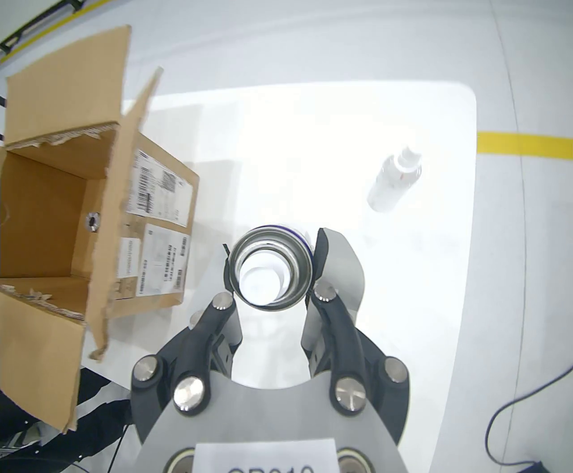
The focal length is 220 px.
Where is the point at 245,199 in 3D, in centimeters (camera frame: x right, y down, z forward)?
(-6.2, -5.7, 36.4)

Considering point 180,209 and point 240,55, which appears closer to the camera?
point 180,209

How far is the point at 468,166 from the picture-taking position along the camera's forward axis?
28.6 centimetres

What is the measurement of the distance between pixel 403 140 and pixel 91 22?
9.602ft

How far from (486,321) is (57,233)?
1261 mm

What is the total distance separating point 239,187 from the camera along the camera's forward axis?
0.370m

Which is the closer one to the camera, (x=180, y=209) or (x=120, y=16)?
(x=180, y=209)

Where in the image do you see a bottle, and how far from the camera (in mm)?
(394, 183), 225 mm

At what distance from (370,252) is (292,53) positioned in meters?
1.252

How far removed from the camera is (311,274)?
10.1cm

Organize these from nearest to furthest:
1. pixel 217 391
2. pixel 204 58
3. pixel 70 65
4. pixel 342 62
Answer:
pixel 217 391, pixel 70 65, pixel 342 62, pixel 204 58

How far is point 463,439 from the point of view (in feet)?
2.257

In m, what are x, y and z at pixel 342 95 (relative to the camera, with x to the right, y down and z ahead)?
(0.097, -0.227, 0.345)

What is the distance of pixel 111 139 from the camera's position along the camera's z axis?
27.2 cm

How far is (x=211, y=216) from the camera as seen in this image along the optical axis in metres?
0.376

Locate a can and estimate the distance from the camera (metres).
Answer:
(270, 268), 0.092 metres

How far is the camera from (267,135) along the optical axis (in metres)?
0.369

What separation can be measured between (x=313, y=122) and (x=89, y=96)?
0.303 metres

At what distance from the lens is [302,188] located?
13.42 inches
